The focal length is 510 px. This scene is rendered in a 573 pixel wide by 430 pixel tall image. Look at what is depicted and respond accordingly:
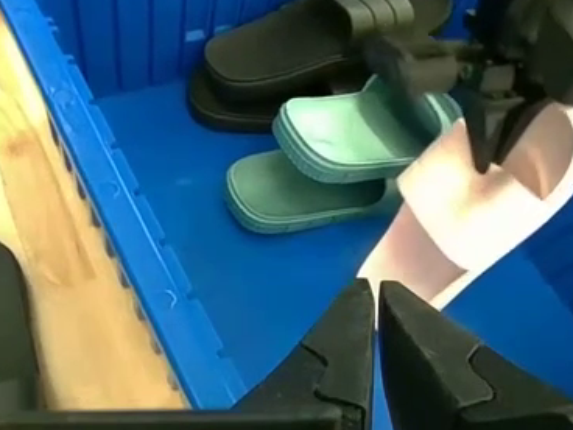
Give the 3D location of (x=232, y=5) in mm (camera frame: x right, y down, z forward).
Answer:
(-52, -209, 512)

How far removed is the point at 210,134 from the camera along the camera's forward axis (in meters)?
0.534

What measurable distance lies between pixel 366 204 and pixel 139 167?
219mm

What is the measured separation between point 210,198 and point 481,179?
0.256 metres

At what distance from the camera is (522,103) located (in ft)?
1.025

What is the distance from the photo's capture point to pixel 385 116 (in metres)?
0.478

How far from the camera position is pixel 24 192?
465 mm

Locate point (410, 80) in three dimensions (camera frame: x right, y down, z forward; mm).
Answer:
(67, -72, 267)

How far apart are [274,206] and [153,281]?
0.780 ft

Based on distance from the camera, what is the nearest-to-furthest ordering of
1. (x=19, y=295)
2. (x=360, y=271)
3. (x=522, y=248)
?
(x=19, y=295)
(x=360, y=271)
(x=522, y=248)

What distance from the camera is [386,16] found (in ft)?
1.570

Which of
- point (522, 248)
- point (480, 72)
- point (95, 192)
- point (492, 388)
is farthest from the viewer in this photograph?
point (522, 248)

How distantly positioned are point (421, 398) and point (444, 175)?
1.034 feet

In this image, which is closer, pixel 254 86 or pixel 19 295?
pixel 19 295

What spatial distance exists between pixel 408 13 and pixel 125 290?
36.7 cm

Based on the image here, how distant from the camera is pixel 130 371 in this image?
409 mm

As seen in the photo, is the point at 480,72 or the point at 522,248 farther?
the point at 522,248

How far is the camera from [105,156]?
26.7cm

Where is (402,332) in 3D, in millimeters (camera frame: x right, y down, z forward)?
(19, 19, 79)

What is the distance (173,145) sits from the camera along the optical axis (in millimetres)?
518

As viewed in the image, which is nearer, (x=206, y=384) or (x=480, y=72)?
(x=206, y=384)

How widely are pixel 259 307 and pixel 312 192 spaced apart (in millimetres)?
119

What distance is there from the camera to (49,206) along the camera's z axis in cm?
46.3
